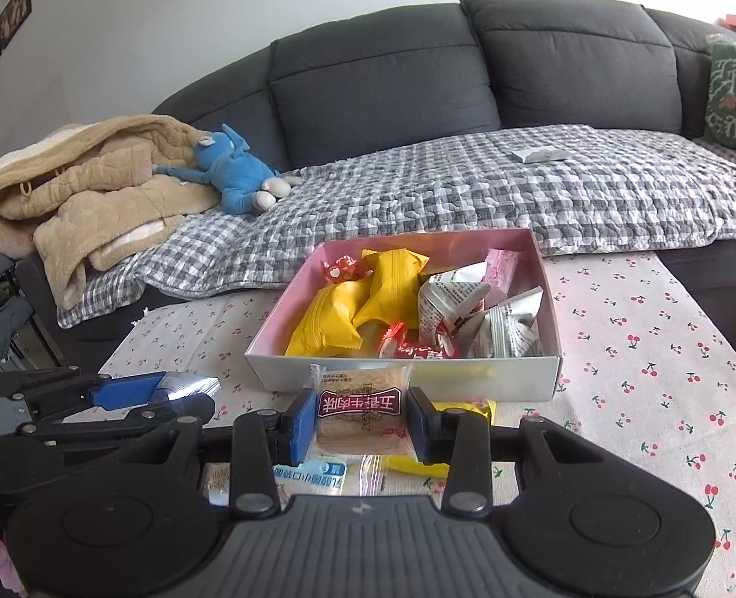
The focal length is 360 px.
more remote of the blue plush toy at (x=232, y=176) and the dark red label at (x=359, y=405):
the blue plush toy
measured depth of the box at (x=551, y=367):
221 mm
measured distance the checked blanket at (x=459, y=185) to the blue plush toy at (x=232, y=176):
544 mm
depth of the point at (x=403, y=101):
801 mm
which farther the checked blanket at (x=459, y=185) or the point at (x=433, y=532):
the checked blanket at (x=459, y=185)
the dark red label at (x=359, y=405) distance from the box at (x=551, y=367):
158 mm
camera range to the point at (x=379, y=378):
137 mm
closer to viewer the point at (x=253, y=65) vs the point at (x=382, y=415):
the point at (x=382, y=415)
